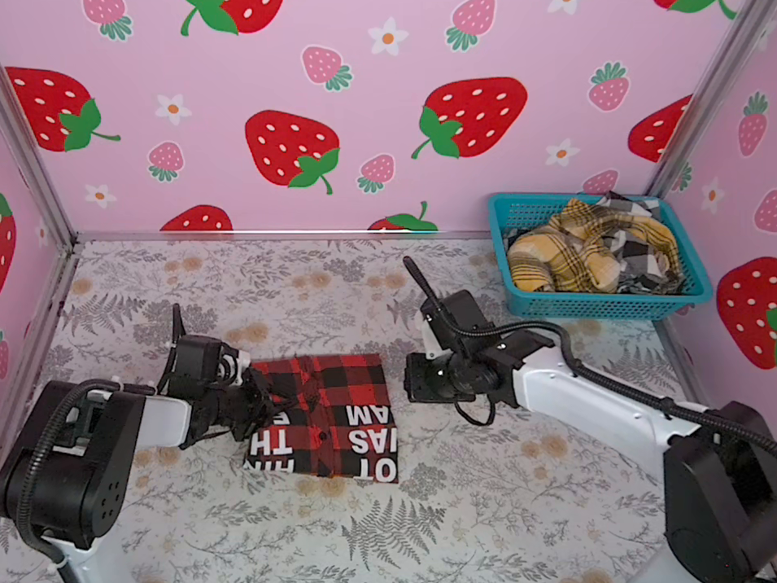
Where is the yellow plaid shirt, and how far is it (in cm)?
(582, 250), 107.6 cm
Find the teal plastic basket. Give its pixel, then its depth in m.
(560, 251), 1.061 m
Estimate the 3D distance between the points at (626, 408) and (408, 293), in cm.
63.0
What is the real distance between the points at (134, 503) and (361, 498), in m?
0.339
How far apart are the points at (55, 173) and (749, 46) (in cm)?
120.2
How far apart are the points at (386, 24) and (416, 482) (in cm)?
71.6
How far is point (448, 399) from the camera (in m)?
0.794
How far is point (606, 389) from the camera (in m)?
0.559
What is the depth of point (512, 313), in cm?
109.9
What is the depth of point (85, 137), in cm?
108.2
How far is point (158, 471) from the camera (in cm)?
91.6
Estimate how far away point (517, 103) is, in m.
1.043
